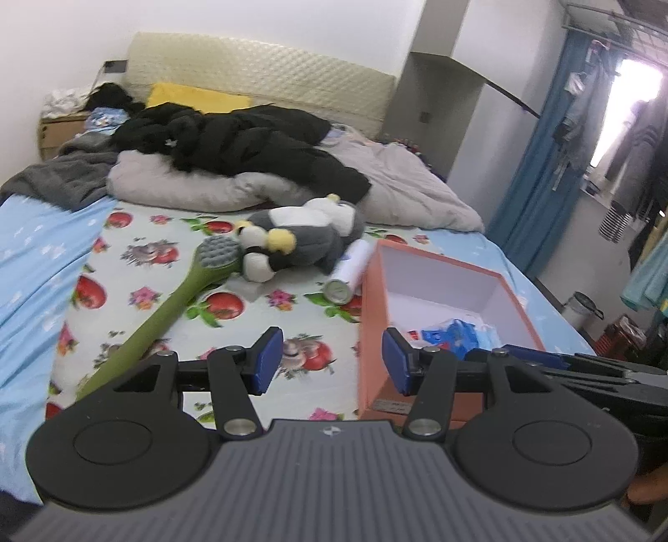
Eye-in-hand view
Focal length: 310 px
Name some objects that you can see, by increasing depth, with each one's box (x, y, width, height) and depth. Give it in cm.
blue plastic package: [421, 319, 58, 41], 51.9 cm
green massage hammer: [77, 235, 164, 164], 54.3 cm
white cylindrical canister: [322, 239, 52, 66], 58.4 cm
gray plush toy: [236, 194, 129, 88], 60.7 cm
pink storage box: [359, 240, 185, 187], 66.3 cm
gray blanket: [58, 132, 57, 24], 78.3 cm
black jacket: [112, 103, 258, 100], 78.6 cm
beige blanket: [107, 126, 376, 106], 107.0 cm
yellow pillow: [146, 83, 106, 30], 151.7 cm
metal trash can: [561, 291, 43, 40], 167.8 cm
blue curtain: [487, 31, 105, 248], 211.8 cm

